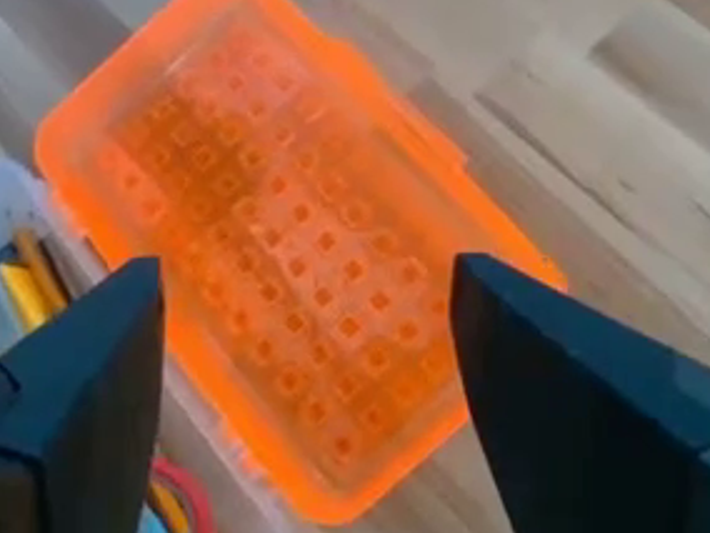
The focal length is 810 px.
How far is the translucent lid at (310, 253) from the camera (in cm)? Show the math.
Real span ≈ 22.8 cm
Opposite edges: (130, 40), (456, 426)
Apparent span = √((456 − 130)² + (426 − 40)²) = 505 px
Distance from the camera = focal length × real span / apparent span = 810 × 22.8 / 505 = 36.6 cm
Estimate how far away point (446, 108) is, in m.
0.36
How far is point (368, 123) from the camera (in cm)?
36.3
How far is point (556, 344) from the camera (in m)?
0.08
